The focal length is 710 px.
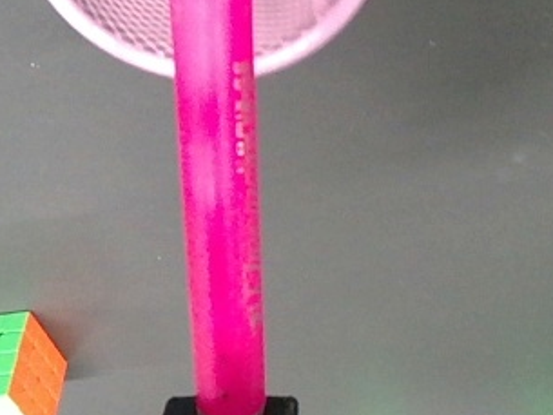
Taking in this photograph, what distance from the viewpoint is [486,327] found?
0.445 metres

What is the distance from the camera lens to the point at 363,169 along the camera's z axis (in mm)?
350

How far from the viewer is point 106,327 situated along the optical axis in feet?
1.443

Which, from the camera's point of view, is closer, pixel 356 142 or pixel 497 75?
pixel 497 75

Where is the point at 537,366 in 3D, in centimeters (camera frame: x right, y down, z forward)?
(17.8, 10.9, 47.9)

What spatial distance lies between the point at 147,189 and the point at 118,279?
3.01 inches

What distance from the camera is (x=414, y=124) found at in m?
0.331

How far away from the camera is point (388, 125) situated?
0.331 m

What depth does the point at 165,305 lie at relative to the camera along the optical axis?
1.397 ft

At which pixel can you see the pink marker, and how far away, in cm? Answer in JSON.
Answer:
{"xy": [218, 234], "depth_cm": 13.7}

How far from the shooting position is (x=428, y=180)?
1.166 ft

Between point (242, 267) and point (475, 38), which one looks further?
point (475, 38)

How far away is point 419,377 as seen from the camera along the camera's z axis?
0.486 m

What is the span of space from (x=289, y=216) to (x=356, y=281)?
68 mm

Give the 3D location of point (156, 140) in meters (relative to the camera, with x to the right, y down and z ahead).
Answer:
(-0.057, -0.032, 0.335)

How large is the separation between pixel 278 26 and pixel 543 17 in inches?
5.86

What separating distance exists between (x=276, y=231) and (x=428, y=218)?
0.082 m

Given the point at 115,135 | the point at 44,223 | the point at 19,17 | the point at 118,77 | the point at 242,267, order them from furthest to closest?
the point at 44,223 > the point at 115,135 > the point at 118,77 > the point at 19,17 > the point at 242,267
